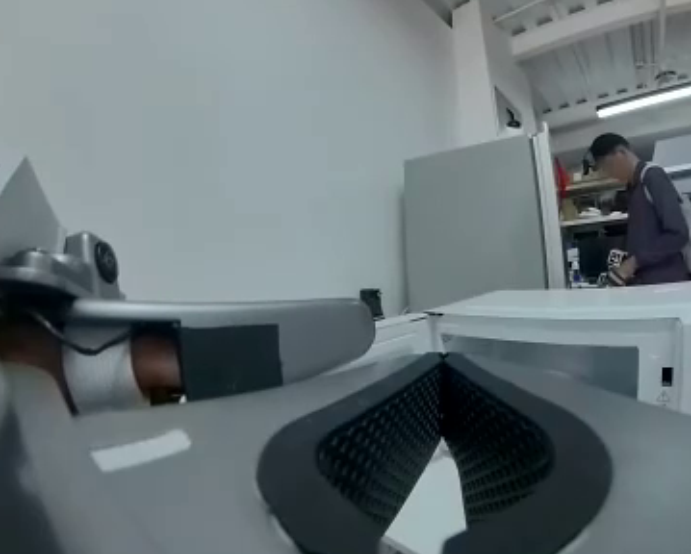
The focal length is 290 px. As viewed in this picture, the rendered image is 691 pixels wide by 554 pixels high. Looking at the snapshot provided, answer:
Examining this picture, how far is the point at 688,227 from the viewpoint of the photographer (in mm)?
604

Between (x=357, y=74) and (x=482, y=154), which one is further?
(x=357, y=74)

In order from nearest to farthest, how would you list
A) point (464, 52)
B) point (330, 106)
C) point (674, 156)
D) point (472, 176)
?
point (472, 176) < point (330, 106) < point (464, 52) < point (674, 156)

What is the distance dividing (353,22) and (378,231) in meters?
0.930

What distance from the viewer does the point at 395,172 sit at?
1154 mm

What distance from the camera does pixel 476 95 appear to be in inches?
54.28

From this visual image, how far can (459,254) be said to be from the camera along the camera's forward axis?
35.52 inches

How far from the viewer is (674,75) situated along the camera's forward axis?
0.958m

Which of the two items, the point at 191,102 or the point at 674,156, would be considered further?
the point at 674,156

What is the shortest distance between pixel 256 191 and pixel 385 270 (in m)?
0.537

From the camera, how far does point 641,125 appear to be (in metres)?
1.906

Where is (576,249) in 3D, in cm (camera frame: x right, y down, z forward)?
(228.0, -20.6, 229.5)

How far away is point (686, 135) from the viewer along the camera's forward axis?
1.576 meters

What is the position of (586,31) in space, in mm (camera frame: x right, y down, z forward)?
(1595, -1763, 1118)

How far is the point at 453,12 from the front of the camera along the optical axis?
1.464 metres

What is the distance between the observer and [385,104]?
3.675 feet

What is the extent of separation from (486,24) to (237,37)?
1.702 m

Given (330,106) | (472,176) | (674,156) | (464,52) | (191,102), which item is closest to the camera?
(191,102)

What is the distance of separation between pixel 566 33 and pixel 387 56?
5.159 ft

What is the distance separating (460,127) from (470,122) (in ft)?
0.233

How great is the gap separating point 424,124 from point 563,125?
117.35 inches

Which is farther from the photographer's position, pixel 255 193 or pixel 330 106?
pixel 330 106

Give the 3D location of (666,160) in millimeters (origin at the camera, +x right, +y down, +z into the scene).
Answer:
(3863, -1326, 1926)
